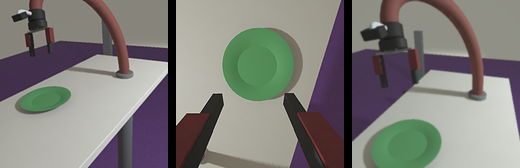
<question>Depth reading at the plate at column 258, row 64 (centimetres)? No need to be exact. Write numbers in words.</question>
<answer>thirty-two centimetres</answer>
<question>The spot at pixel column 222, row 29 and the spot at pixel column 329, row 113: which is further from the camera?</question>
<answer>the spot at pixel column 329, row 113</answer>
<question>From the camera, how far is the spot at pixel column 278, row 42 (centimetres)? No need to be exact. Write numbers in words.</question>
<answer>thirty centimetres</answer>
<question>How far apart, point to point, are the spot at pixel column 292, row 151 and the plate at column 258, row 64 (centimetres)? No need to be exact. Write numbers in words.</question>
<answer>thirty-one centimetres</answer>
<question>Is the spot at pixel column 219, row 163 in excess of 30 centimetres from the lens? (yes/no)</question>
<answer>yes</answer>
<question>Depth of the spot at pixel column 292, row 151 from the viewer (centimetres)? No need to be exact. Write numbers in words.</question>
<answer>thirty-six centimetres</answer>
